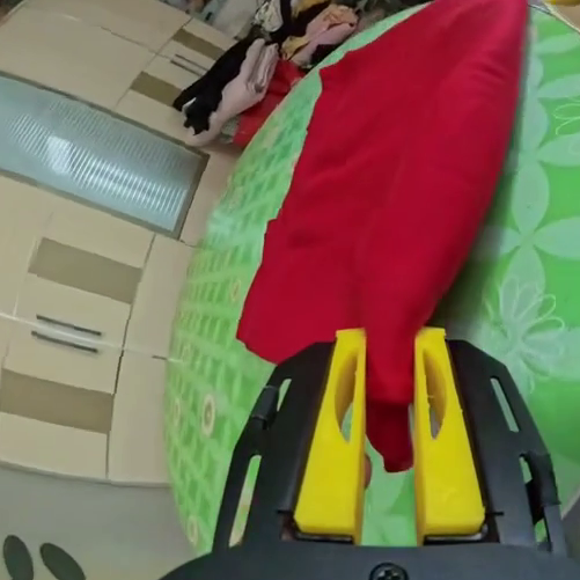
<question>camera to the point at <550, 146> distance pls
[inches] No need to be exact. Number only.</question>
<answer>9</answer>
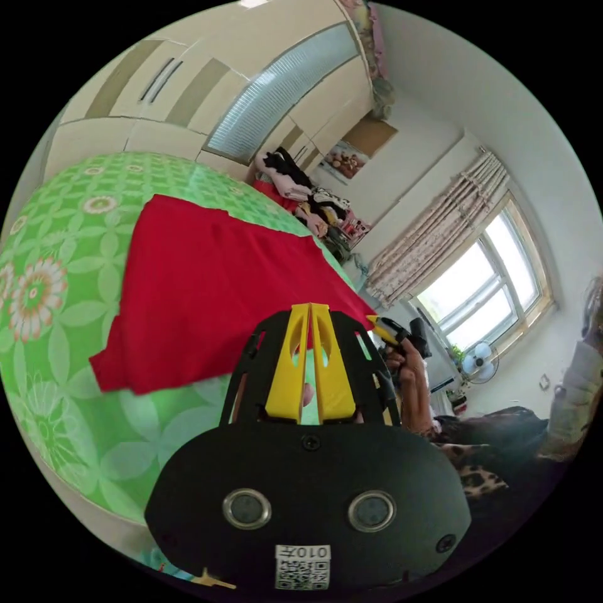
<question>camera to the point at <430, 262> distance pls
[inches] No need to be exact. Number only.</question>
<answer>79</answer>
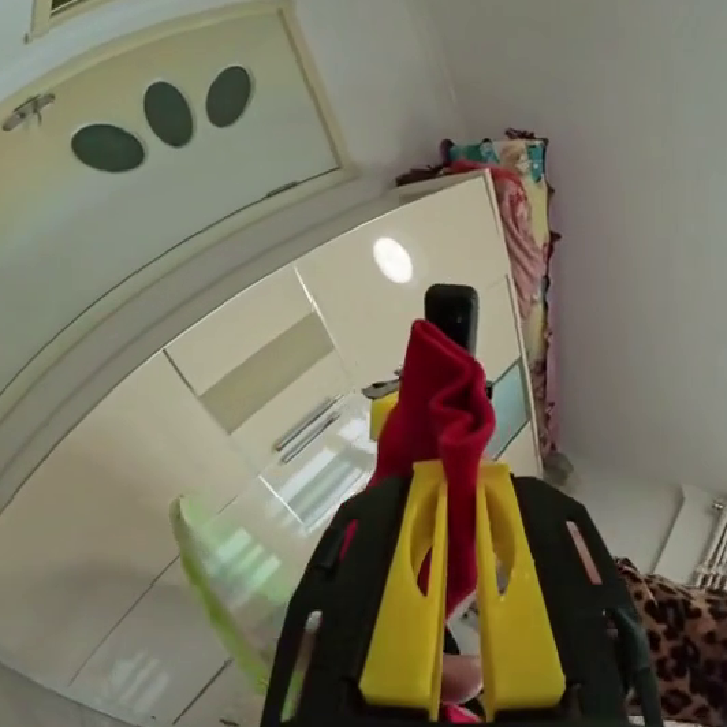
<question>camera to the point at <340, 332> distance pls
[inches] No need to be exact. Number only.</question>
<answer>61</answer>
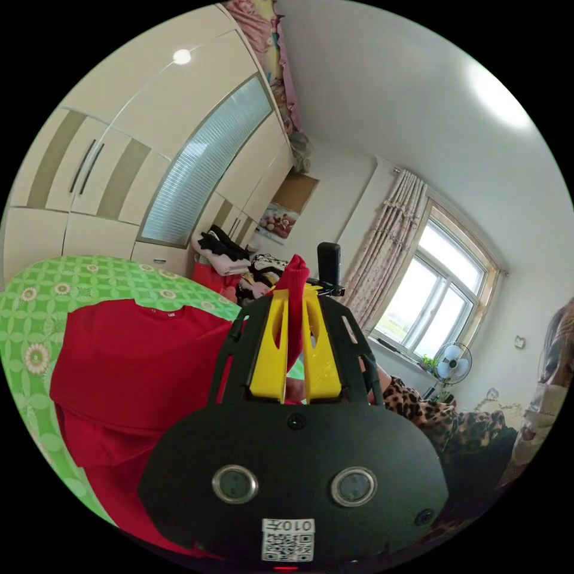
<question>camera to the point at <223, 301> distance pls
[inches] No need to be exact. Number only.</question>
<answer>42</answer>
